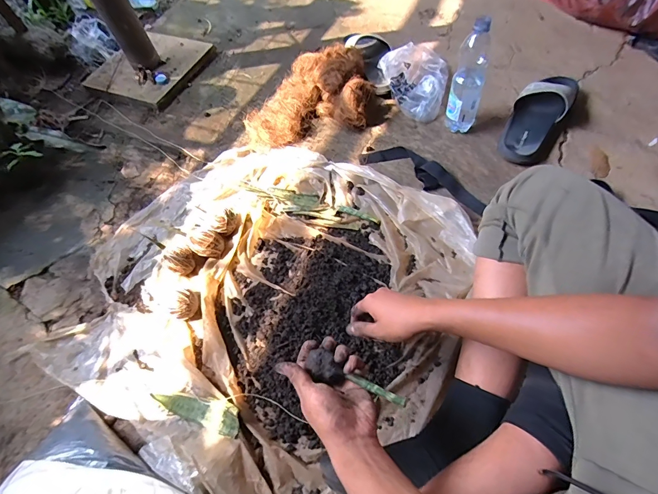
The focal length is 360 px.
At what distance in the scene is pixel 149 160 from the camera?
3.147 feet

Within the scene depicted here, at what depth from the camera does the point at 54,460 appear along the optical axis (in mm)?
555

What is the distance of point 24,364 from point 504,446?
84.1 cm

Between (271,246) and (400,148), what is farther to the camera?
(400,148)

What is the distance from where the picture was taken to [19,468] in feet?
1.838

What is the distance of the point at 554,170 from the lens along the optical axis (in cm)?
55.2

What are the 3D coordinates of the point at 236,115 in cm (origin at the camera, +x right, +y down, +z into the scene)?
(-25.9, -36.7, 101.0)

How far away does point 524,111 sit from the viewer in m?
0.827

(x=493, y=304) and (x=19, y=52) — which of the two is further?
(x=19, y=52)

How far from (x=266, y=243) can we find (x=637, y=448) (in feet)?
2.093

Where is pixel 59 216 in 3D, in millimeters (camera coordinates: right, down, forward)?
(-662, -76, 886)

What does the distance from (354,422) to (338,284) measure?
12.57 inches

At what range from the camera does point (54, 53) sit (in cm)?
119.2

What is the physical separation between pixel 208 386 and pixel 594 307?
0.577 meters

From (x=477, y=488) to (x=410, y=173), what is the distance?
23.63 inches

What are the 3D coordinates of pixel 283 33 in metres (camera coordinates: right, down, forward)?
(-0.152, -0.713, 1.204)

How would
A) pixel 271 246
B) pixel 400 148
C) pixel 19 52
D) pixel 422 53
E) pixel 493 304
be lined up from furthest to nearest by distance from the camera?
pixel 19 52 > pixel 422 53 > pixel 400 148 > pixel 271 246 > pixel 493 304

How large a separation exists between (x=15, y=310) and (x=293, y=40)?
106.6cm

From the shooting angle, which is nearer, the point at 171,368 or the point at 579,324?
the point at 579,324

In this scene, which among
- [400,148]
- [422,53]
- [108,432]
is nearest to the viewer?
[108,432]

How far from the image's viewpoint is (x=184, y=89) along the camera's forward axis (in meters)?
1.091

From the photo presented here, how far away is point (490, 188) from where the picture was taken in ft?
2.559

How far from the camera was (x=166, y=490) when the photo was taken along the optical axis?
519mm
